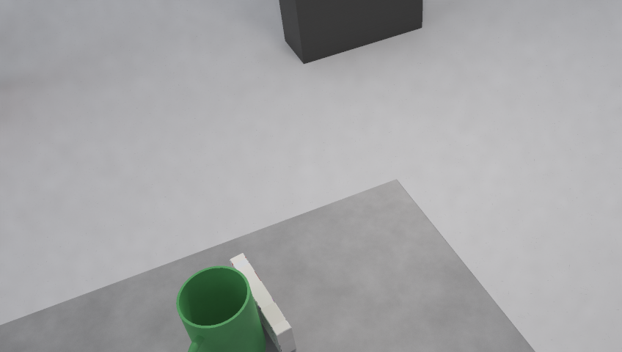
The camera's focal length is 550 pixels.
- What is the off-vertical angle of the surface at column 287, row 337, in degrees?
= 0
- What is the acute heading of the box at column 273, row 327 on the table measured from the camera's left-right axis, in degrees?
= 60
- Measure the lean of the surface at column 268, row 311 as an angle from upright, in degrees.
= 89
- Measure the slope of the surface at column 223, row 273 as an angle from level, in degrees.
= 90
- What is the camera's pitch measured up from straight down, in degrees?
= 48
